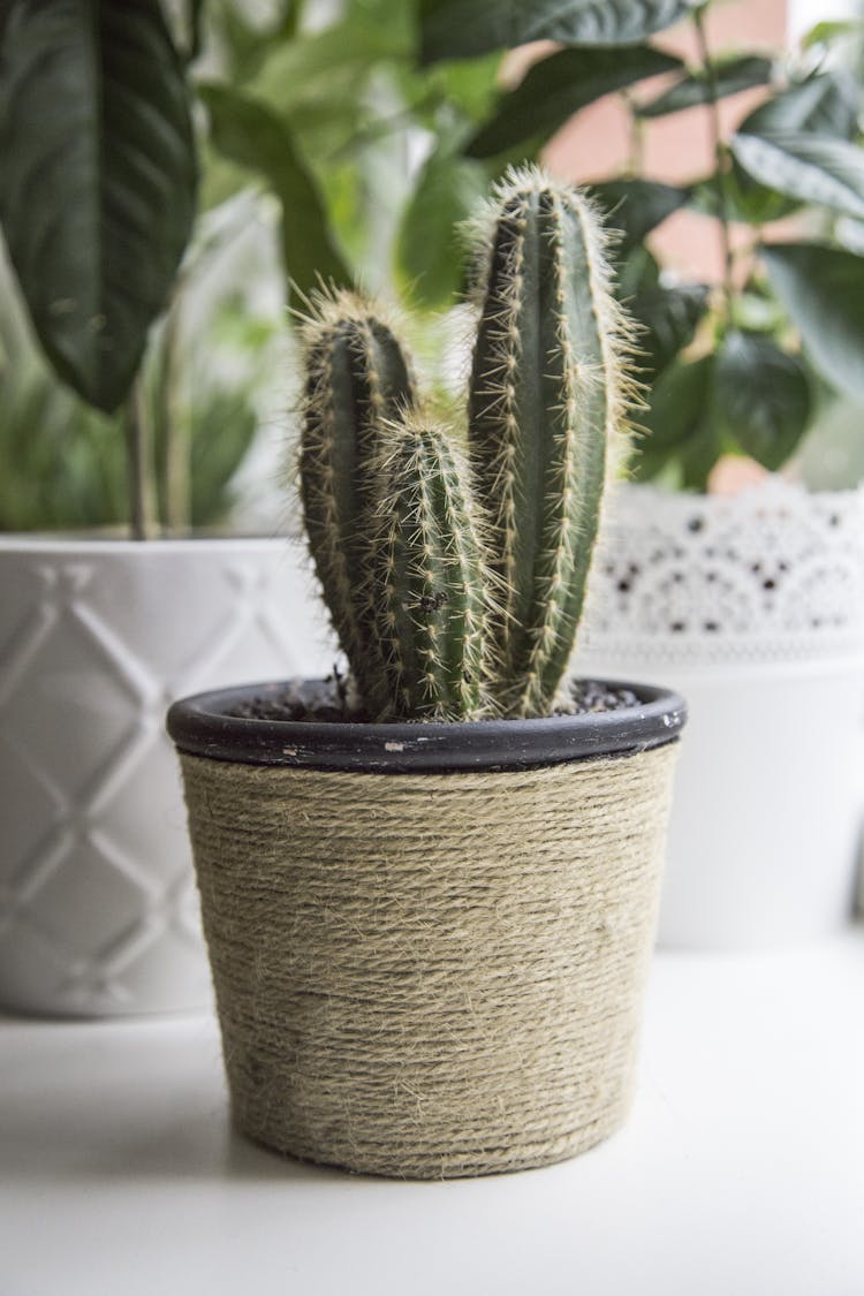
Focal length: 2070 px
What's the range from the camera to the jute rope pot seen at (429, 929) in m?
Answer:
0.495 m.
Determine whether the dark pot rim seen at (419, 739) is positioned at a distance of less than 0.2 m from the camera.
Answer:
No.
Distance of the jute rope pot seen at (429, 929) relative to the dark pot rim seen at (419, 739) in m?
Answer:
0.047 m.
